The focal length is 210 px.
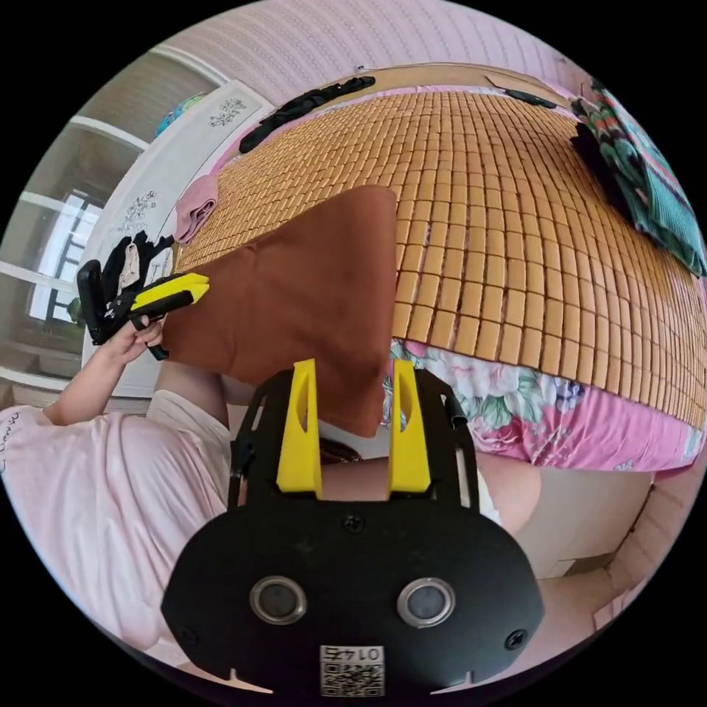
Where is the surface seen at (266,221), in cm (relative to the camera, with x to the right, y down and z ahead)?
(-17.1, -27.3, 32.4)

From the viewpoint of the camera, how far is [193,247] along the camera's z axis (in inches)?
19.53

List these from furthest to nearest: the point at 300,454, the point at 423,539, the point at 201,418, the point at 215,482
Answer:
1. the point at 201,418
2. the point at 215,482
3. the point at 300,454
4. the point at 423,539

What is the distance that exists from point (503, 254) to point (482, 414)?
0.536ft

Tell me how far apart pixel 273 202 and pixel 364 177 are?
0.21m

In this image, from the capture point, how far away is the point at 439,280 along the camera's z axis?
190 millimetres

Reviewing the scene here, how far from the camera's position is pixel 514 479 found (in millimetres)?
148

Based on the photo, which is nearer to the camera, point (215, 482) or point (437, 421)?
point (437, 421)

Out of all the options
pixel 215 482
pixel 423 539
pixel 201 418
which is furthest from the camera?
pixel 201 418

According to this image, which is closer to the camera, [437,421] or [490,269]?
[437,421]

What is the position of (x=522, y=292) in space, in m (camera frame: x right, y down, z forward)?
(0.161, -0.067, 0.153)

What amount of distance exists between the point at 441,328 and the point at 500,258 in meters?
0.10

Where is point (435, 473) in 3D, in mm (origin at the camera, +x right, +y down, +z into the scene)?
(27, 37, 61)

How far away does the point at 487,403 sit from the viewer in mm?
165

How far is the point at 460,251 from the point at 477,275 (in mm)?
32

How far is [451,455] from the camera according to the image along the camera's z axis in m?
0.07

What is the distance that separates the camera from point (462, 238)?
182 millimetres

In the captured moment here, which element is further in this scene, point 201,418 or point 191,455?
point 201,418

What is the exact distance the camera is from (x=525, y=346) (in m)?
0.15

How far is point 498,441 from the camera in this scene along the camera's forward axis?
0.17 m

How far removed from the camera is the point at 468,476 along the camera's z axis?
0.06m

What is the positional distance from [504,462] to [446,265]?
213mm

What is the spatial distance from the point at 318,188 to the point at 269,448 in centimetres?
40.4
